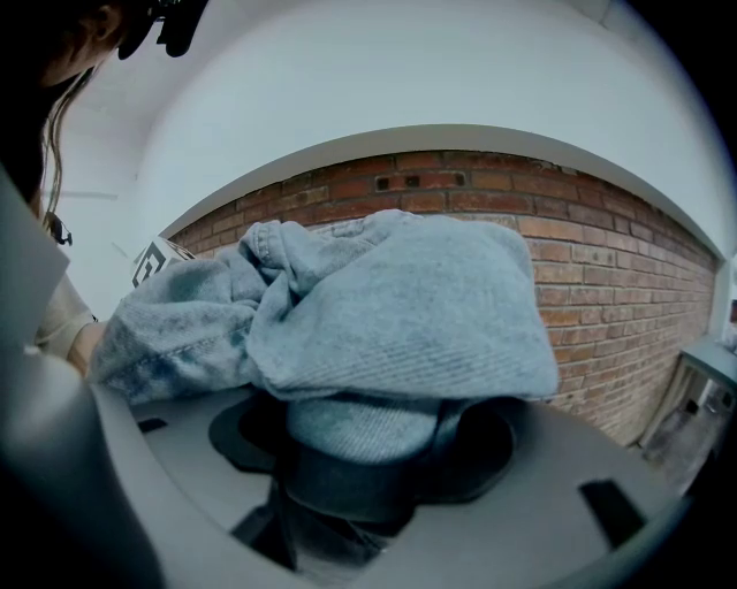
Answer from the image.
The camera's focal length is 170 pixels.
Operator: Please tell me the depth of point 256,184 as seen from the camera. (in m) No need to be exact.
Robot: 0.42 m
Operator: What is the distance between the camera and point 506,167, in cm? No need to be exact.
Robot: 30 cm
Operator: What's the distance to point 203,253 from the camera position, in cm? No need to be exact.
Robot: 64 cm
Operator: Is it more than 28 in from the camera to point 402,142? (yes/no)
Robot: no
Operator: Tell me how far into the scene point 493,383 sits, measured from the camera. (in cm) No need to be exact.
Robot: 5 cm
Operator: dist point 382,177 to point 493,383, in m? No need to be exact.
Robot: 0.48 m
